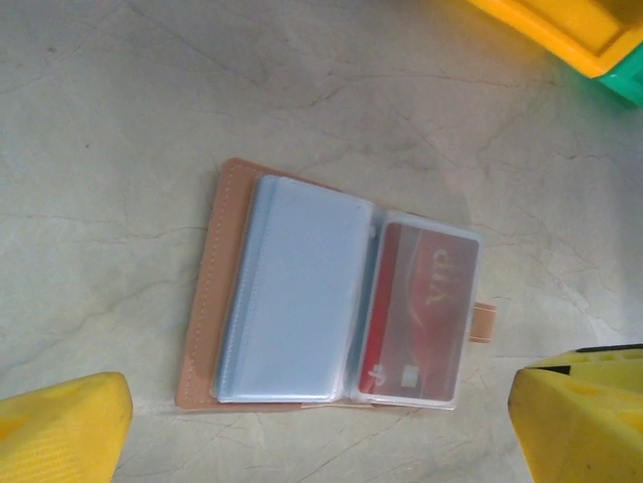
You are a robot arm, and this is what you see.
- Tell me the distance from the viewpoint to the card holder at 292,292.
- 17.2 cm
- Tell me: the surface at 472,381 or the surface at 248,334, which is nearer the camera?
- the surface at 248,334
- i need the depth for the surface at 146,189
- 15.6 cm
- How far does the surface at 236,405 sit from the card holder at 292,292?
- 5.7 cm
